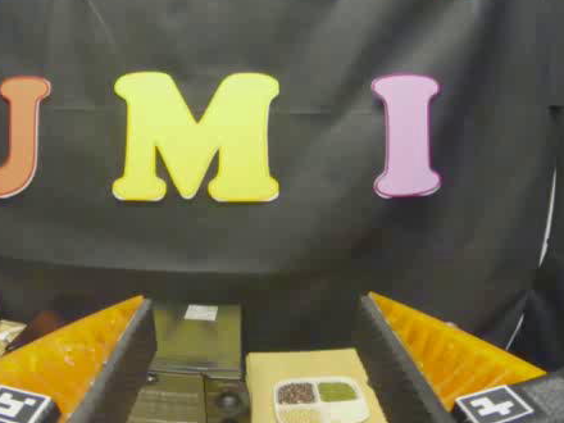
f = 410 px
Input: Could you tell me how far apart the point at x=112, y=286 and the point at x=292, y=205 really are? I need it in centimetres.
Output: Measured in 3D, the distance from the point at x=112, y=286 to the point at x=292, y=205 is 44.3 cm.
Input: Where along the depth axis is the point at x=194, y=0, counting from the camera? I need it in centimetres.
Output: Relative to the camera, the point at x=194, y=0 sits at a depth of 76.3 cm.
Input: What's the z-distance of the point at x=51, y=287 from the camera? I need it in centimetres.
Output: Seen from the camera, the point at x=51, y=287 lies at a depth of 81.7 cm.
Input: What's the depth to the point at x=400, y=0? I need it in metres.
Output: The range from the camera to the point at x=400, y=0 is 0.792 m.
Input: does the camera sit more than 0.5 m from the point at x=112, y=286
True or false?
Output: true
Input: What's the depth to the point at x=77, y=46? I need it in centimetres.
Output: The range from the camera to the point at x=77, y=46 is 74.5 cm.
